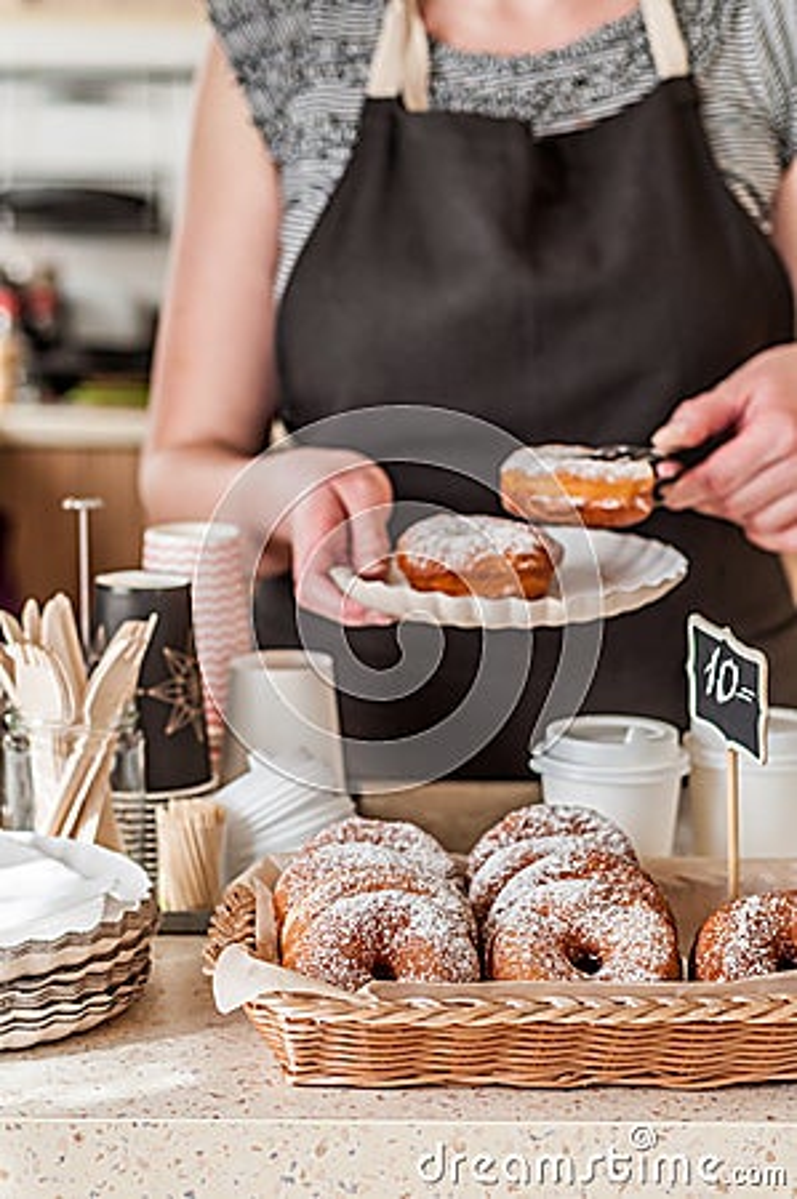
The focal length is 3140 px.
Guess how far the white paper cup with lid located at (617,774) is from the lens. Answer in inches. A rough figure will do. 68 in
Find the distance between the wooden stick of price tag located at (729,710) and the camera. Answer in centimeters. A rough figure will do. 155 cm
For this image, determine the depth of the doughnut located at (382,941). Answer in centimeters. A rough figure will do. 147 cm
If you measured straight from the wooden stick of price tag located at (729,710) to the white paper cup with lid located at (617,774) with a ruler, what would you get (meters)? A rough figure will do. 0.19 m
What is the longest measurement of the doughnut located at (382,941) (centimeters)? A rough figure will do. 9 cm
